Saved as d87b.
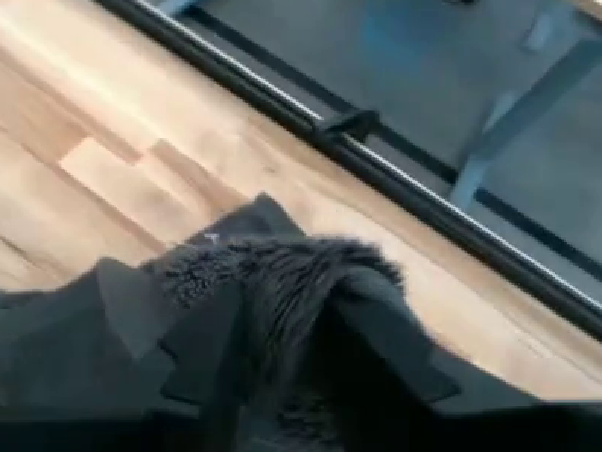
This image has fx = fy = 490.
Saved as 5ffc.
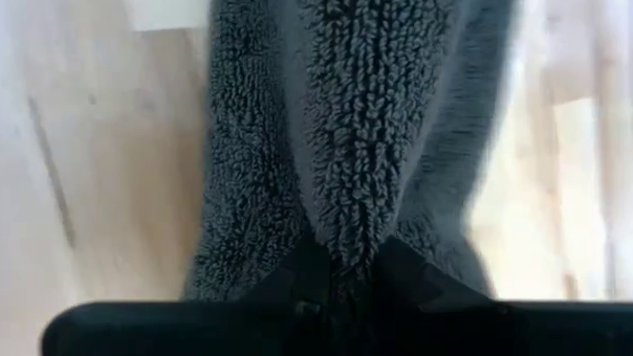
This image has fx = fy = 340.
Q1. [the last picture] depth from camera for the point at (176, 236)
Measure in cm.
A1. About 13.2 centimetres from the camera.

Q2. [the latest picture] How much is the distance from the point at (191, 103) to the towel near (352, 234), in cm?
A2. Estimated: 8.3 centimetres.

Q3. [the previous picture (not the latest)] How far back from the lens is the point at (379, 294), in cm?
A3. Looks like 9.7 centimetres.

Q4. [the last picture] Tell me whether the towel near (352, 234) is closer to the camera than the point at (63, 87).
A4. Yep.

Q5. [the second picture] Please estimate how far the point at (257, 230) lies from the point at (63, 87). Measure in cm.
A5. Around 8.3 centimetres, point to point.

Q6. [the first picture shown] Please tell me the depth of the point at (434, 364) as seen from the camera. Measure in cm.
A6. Maybe 7.1 centimetres.

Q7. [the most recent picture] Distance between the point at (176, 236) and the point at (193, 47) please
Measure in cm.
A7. My estimate is 7.3 centimetres.

